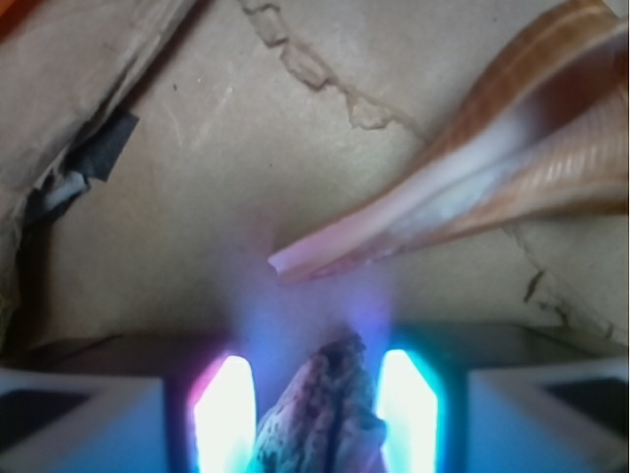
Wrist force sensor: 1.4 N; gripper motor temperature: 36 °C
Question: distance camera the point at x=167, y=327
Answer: 6.1 centimetres

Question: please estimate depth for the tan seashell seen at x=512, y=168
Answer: 5.3 centimetres

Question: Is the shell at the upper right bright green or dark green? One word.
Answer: Neither

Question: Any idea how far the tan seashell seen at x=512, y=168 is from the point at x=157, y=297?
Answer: 6.7 centimetres

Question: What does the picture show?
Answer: A brown and white seashell lies on worn, cardboard-like material, with a dark, rough object between two brightly glowing gripper fingers at the bottom.

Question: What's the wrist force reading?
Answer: 1.4 N

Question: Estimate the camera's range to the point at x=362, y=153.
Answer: 5.6 centimetres

